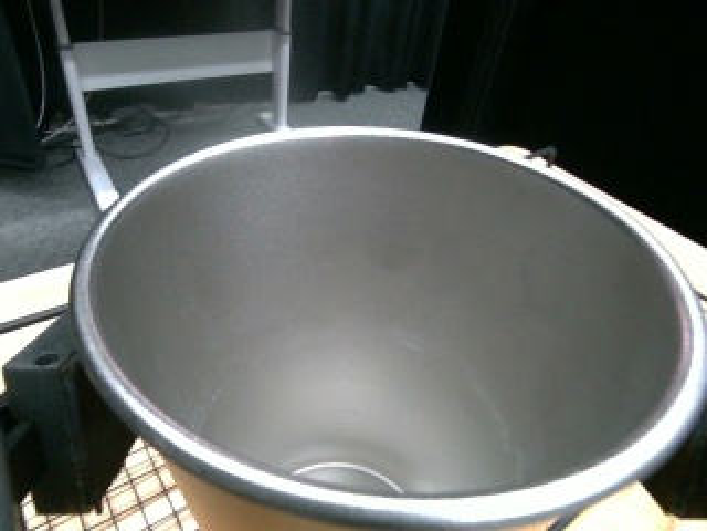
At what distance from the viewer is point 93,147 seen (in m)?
1.536

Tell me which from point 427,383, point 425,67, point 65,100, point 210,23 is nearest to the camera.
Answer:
point 427,383

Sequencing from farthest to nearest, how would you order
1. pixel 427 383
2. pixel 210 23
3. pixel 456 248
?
pixel 210 23, pixel 427 383, pixel 456 248

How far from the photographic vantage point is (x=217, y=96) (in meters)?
2.041

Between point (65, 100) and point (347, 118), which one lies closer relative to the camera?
point (65, 100)

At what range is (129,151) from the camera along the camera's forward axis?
5.472ft

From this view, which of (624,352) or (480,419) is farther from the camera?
(480,419)

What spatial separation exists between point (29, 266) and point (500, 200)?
1421mm

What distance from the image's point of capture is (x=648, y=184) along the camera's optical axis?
115.3 centimetres

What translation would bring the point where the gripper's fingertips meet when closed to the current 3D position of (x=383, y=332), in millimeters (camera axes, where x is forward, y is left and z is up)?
(7, -8, -10)

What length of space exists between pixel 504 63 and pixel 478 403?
1.429 meters

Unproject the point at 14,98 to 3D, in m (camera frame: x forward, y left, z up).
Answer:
(1.188, 0.906, 0.447)

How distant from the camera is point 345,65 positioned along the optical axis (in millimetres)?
2240

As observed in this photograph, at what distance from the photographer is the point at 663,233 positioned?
502mm

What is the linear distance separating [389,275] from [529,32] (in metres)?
1.441

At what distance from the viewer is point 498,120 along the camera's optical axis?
1.455 metres

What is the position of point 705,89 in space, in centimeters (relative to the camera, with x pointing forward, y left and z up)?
(102.0, -69.8, 35.1)

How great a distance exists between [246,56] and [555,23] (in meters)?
1.000

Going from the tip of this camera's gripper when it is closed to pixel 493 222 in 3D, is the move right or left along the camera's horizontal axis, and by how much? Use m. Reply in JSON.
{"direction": "right", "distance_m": 0.027}

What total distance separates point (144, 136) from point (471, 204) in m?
1.926

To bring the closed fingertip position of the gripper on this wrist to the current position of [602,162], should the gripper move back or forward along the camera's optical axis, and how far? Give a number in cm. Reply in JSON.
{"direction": "forward", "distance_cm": 112.1}

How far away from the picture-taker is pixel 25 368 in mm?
60

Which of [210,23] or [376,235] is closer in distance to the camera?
[376,235]

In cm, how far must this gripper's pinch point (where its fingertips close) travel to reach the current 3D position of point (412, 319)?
1.5

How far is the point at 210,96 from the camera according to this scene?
2.026 m

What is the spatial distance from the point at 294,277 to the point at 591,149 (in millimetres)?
1324

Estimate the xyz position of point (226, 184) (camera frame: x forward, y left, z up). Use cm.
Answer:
(8.6, 2.3, 1.5)
